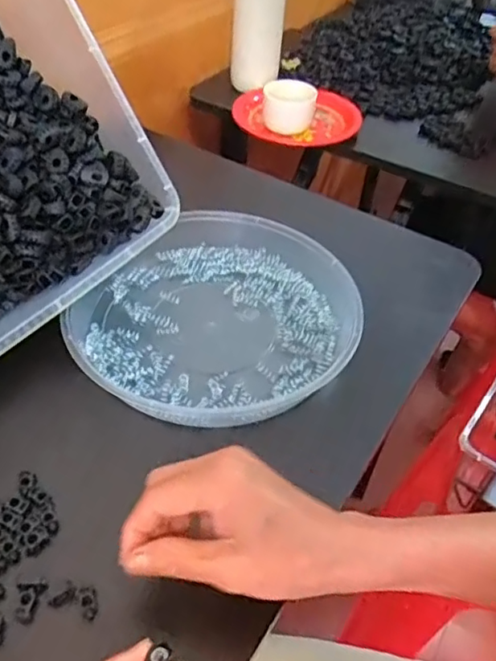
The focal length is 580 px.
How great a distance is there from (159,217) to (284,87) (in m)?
0.34

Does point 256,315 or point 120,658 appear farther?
point 256,315

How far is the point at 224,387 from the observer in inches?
17.20

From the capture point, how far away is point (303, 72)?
2.833ft

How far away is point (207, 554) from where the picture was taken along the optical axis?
0.29m

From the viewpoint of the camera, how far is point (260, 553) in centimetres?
28.3

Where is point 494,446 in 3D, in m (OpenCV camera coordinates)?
(0.313, 0.146, 0.748)

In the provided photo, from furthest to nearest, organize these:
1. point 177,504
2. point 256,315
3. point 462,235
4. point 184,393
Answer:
point 462,235
point 256,315
point 184,393
point 177,504

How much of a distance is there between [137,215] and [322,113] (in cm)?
43.5

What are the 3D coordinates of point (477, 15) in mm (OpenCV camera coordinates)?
(436, -600, 1096)

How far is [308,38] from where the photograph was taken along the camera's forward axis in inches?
36.61

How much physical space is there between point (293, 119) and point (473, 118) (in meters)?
0.26

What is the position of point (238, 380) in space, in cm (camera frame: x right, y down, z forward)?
(-0.8, 3.8, 44.4)

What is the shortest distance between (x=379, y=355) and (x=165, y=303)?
0.21m

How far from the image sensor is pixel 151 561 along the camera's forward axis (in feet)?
0.96

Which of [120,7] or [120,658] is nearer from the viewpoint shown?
[120,658]

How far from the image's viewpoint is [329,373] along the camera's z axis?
1.438 ft

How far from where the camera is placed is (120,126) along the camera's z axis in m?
0.47

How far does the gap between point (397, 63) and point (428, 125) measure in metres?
0.15

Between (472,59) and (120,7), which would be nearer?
(120,7)

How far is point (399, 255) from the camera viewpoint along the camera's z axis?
0.58 m

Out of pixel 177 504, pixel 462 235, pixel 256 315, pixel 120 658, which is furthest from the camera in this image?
pixel 462 235

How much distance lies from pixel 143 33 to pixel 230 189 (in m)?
0.32
